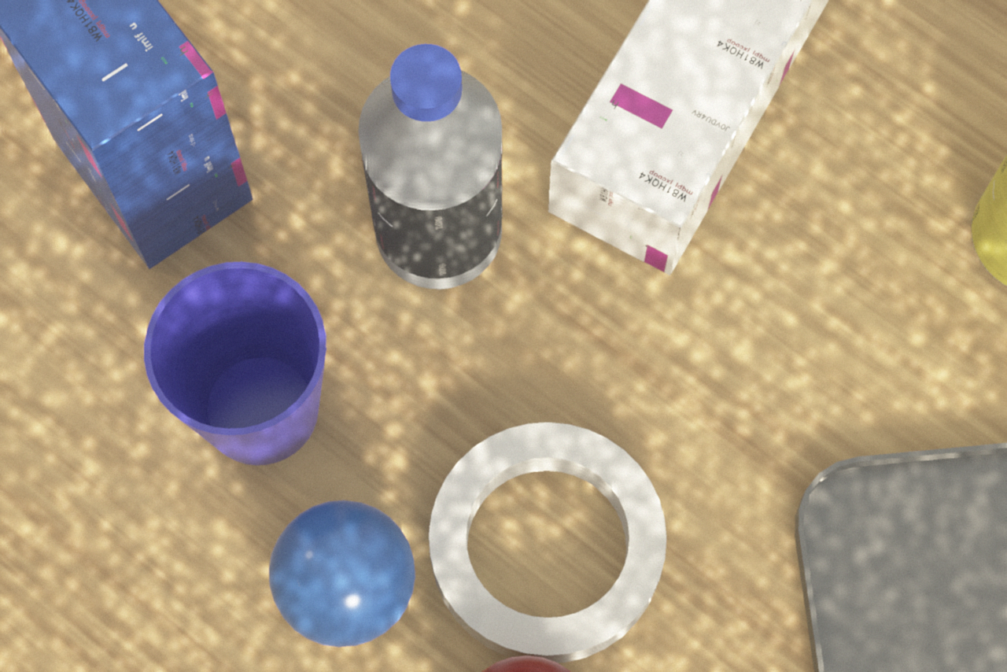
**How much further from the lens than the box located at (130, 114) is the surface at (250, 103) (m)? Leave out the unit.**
0.163

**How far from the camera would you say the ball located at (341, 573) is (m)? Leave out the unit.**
0.872

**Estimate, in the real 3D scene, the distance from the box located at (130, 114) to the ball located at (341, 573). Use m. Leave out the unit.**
0.220

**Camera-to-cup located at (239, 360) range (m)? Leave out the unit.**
0.966

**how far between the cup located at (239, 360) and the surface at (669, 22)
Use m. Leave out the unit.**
0.266

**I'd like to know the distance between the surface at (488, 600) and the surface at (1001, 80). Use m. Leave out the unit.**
0.382

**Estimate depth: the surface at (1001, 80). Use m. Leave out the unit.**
1.021

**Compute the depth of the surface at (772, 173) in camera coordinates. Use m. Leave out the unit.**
1.004

